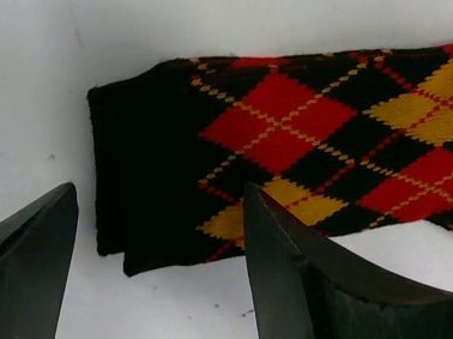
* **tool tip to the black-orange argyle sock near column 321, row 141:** 0.064m.
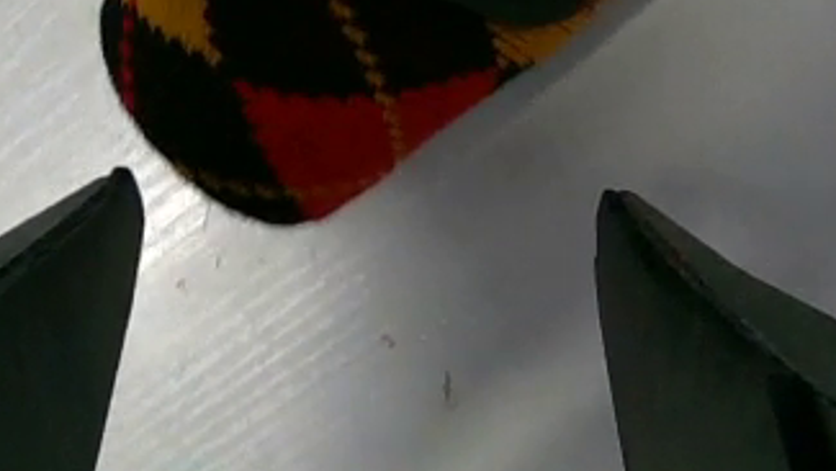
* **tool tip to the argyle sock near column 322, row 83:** 0.020m.
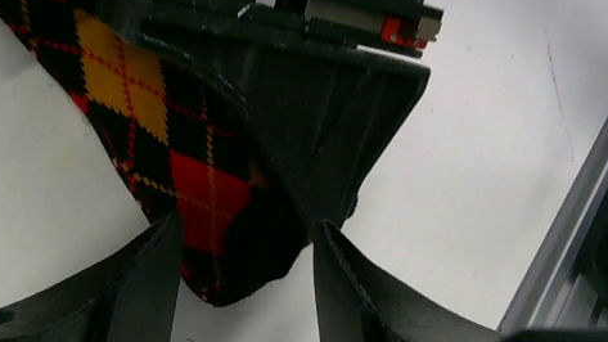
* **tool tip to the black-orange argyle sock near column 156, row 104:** 0.077m.
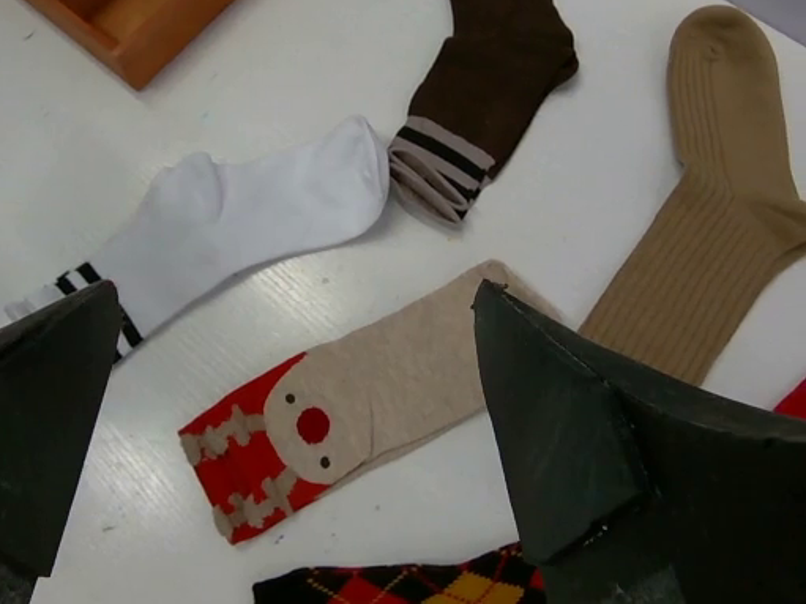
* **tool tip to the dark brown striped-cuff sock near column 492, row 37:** 0.385m.
